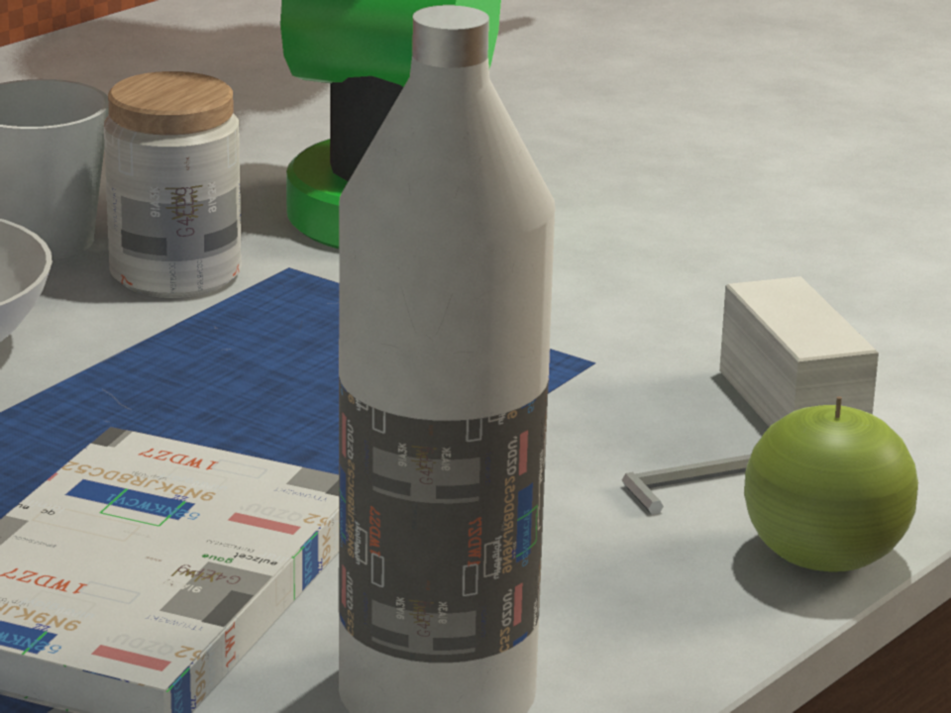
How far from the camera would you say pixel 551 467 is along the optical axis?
1.351 m

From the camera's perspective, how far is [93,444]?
4.300 feet

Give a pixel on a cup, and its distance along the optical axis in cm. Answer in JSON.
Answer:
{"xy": [52, 159], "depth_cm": 154.4}

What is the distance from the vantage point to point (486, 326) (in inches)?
40.90

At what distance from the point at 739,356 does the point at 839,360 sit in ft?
0.275

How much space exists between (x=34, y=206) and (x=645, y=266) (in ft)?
1.220

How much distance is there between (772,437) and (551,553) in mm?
122

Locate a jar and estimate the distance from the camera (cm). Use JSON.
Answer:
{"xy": [172, 184], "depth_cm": 149.8}

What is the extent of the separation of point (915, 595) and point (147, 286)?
0.510 meters

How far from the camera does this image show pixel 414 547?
3.541 ft

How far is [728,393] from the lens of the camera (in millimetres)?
1436

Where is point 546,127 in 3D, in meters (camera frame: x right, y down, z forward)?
(0.049, -0.160, 1.812)

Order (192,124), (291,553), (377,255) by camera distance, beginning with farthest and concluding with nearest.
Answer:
(192,124)
(291,553)
(377,255)

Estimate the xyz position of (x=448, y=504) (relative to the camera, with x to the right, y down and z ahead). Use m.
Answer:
(-0.011, 0.061, 1.069)

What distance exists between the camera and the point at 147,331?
1.492 m

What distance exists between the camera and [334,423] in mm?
1390

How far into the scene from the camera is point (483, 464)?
1.066 m

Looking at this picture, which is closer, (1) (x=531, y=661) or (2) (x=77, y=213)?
(1) (x=531, y=661)

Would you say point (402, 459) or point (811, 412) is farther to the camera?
point (811, 412)
